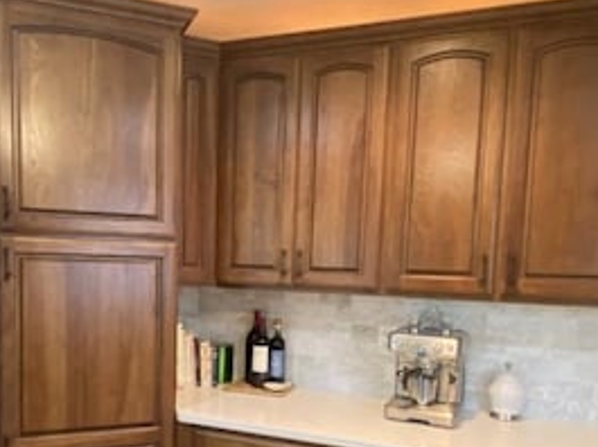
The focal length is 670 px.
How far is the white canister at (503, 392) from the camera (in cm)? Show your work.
Edges: (505, 363), (505, 421)
Actual size ≈ 22.1 cm
Size in pixels = 421 - 363 = 58 px
Distance from the camera = focal length · actual size / size in pixels = 670 · 22.1 / 58 = 255.3 cm
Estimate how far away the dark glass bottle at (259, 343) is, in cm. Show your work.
Edges: (257, 309), (257, 387)
Actual size ≈ 33.9 cm
Size in pixels = 387 - 309 = 78 px
Distance from the camera = focal length · actual size / size in pixels = 670 · 33.9 / 78 = 291.2 cm
